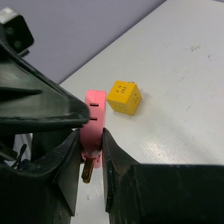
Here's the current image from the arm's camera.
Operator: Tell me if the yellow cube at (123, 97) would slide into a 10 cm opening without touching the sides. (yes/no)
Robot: yes
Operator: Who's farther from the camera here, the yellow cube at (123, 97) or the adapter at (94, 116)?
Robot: yellow cube
